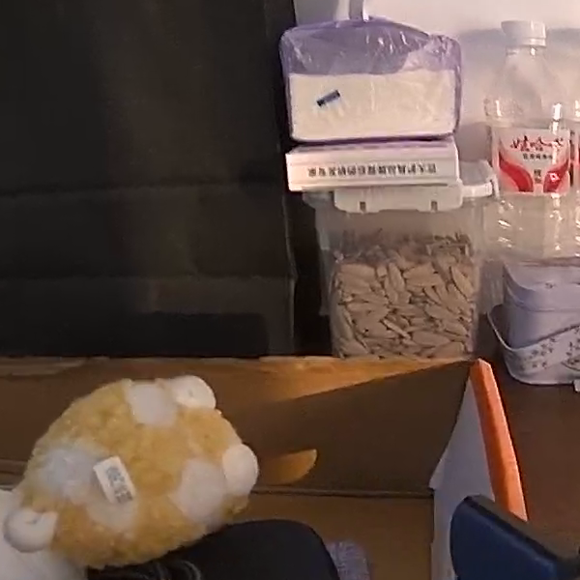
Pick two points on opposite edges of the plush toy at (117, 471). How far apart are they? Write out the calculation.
Actual span: about 5.2 cm
Opposite edges: (79, 398), (162, 555)
Span in the image = sqrt((162 - 79)^2 + (555 - 398)^2) = 178 px
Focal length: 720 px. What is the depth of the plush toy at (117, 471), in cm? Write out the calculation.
Depth = focal length * actual span / span in the image = 720 * 5.2 / 178 = 21.0 cm
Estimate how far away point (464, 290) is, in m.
0.433
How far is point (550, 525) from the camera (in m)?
0.293
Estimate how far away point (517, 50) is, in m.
0.451
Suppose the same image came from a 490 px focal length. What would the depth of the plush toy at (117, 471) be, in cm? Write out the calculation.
Depth = focal length * actual span / span in the image = 490 * 5.2 / 178 = 14.3 cm
